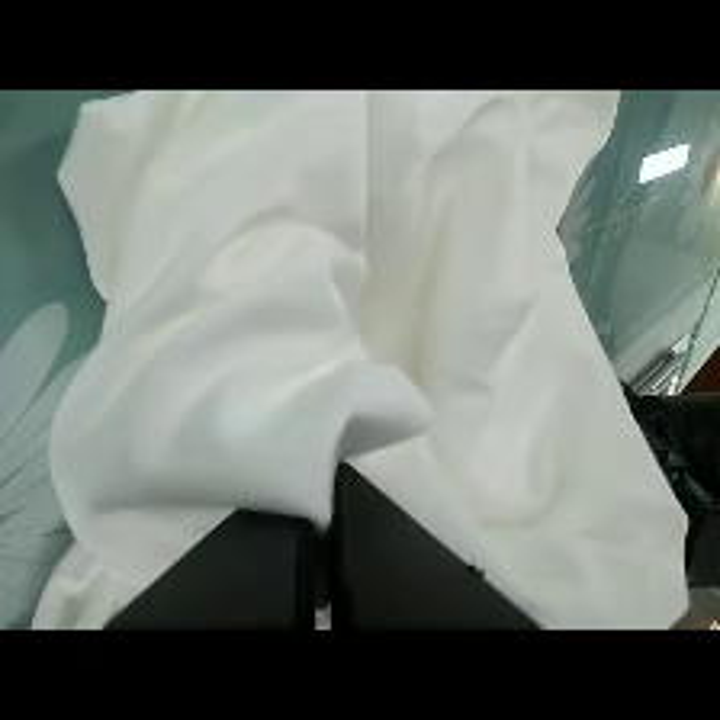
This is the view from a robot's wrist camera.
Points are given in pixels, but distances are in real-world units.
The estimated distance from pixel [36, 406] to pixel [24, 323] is 2.2 cm.
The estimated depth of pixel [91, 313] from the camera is 18.5 cm.
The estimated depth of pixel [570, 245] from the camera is 42.4 cm.
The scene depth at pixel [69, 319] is 18.1 cm.
